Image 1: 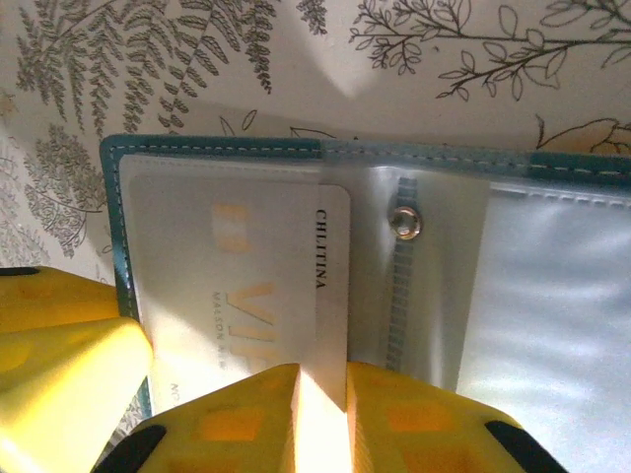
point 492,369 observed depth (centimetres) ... 7.4
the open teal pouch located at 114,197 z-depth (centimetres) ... 9.7
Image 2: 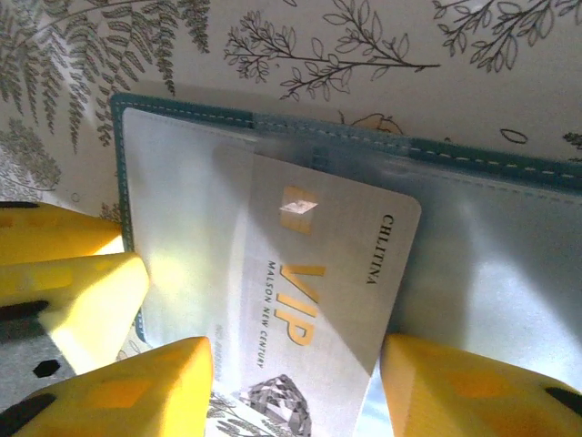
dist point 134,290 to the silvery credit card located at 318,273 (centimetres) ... 6.8
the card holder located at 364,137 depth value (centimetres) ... 8.3
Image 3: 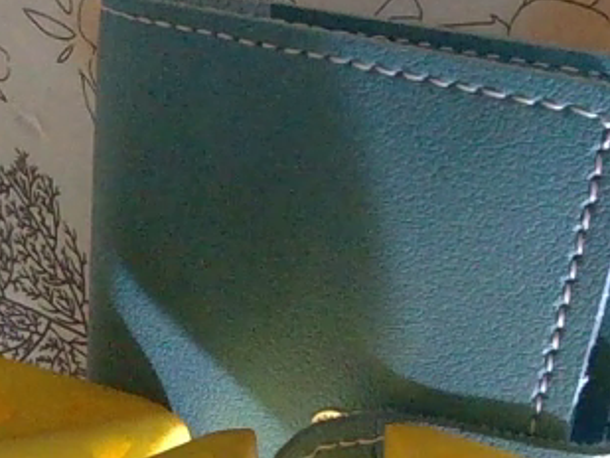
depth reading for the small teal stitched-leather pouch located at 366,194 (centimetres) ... 8.8
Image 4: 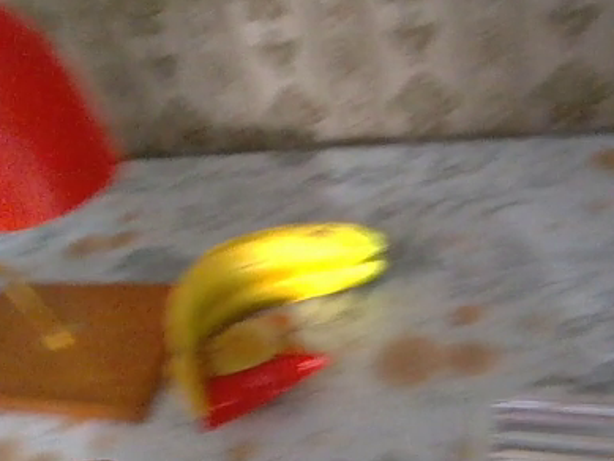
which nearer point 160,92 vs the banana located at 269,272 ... banana located at 269,272
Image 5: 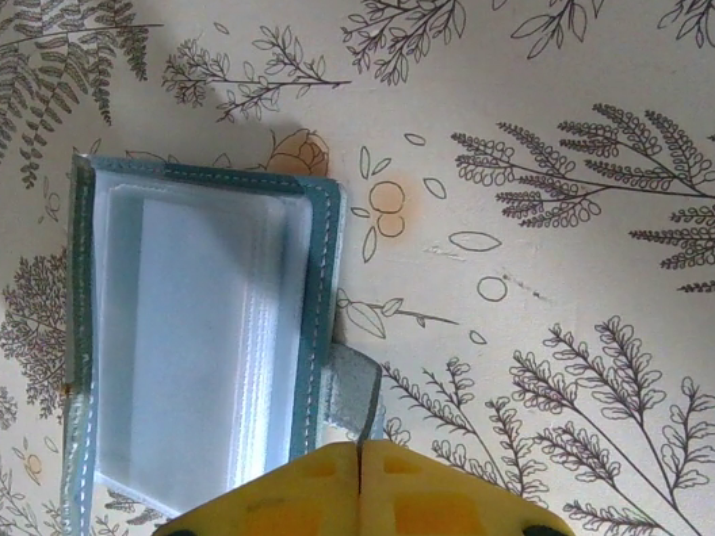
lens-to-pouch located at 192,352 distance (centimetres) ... 13.3
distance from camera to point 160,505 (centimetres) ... 14.7
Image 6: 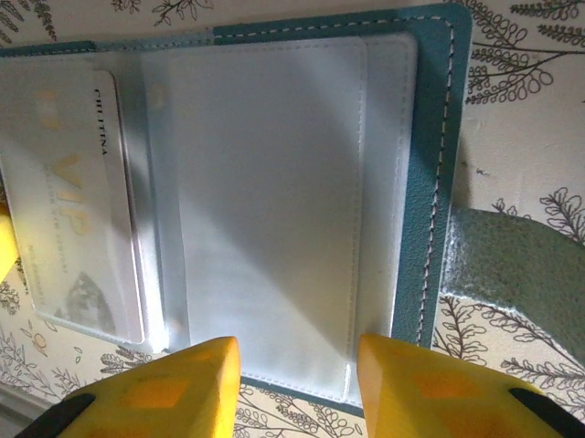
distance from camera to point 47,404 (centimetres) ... 17.5
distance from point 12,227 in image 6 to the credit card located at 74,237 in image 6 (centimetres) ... 3.6
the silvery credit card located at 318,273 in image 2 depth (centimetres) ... 9.3
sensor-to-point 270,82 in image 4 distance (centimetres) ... 66.1
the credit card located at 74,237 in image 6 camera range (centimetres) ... 11.8
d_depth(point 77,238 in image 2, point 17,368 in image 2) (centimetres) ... 4.2
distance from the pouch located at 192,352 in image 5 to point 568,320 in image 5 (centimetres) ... 8.9
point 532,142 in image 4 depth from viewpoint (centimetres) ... 55.8
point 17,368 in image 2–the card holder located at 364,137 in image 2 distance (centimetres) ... 10.2
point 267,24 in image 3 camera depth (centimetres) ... 8.8
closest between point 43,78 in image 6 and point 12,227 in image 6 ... point 43,78 in image 6
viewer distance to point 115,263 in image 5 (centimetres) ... 13.9
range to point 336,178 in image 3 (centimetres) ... 9.0
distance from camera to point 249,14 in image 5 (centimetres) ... 13.7
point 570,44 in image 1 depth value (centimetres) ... 6.1
